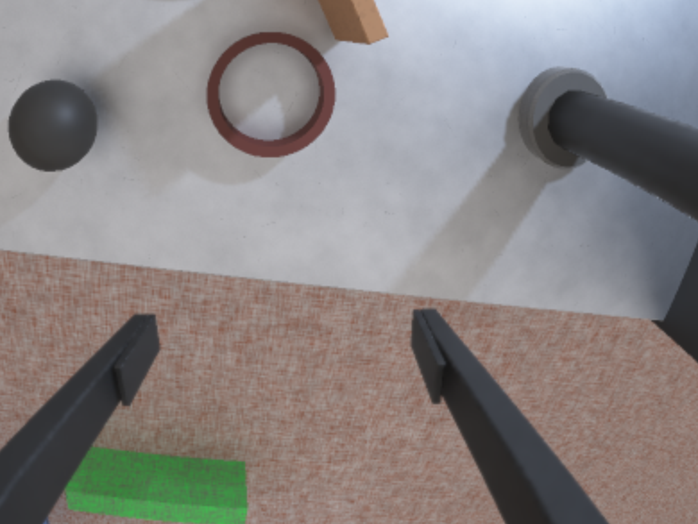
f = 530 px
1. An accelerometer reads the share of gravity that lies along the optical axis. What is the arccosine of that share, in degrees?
28°
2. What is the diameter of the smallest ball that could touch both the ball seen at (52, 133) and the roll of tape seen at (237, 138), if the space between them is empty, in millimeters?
80 mm
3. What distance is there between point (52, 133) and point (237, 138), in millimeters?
131 mm
